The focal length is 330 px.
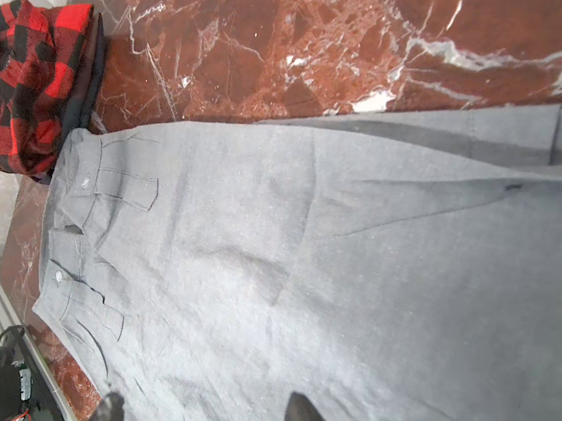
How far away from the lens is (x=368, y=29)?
0.219 meters

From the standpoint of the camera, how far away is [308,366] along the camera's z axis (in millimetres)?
185

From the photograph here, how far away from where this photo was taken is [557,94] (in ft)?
0.569

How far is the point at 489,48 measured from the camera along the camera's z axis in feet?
0.614

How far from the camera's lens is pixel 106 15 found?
403 mm

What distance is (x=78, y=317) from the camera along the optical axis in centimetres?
31.3

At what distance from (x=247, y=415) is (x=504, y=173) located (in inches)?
7.02

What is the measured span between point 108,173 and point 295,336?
0.249 meters

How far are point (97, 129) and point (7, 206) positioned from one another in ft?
1.181

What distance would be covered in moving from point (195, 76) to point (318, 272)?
202 mm

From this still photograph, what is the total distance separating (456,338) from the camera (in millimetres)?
160

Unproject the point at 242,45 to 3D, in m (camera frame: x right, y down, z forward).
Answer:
(-0.033, -0.125, 0.270)

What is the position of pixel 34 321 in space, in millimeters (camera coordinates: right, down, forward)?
(-336, 144, 385)

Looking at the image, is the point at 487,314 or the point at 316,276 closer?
the point at 487,314

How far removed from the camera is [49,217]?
0.350 metres

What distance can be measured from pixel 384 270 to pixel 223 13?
0.239 m

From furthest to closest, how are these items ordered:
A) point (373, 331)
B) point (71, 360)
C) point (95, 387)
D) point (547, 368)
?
point (71, 360) > point (95, 387) > point (373, 331) > point (547, 368)

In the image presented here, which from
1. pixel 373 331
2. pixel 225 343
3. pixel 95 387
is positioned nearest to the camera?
pixel 373 331

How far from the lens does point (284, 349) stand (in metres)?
0.193

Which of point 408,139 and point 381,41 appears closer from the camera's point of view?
point 408,139

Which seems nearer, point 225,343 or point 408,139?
point 408,139

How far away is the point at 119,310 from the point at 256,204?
17.4 cm

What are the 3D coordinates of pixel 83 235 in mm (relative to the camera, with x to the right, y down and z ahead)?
(-214, 26, 320)
